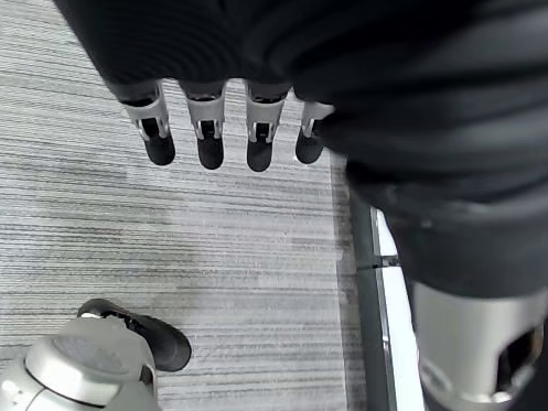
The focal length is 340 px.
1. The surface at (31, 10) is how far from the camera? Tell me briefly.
That's 0.625 m.
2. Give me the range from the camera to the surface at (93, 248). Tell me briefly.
The camera is 0.557 m from the surface at (93, 248).
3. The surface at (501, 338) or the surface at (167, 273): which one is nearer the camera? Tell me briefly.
I'd say the surface at (501, 338).
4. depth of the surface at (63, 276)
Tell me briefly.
About 0.534 m.
